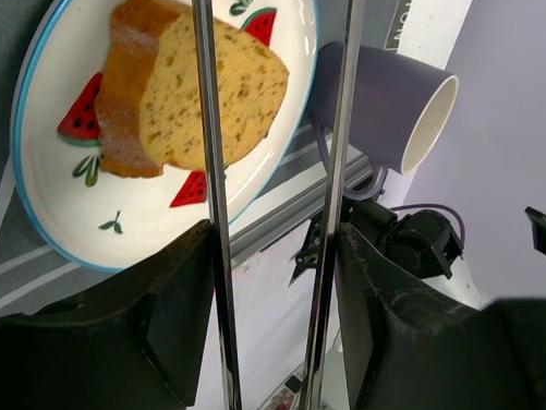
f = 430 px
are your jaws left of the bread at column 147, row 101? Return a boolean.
False
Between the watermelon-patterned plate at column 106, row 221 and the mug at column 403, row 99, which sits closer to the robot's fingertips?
The watermelon-patterned plate.
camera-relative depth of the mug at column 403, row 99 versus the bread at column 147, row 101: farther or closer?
Farther.
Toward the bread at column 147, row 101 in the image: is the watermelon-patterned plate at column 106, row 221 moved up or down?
Up.
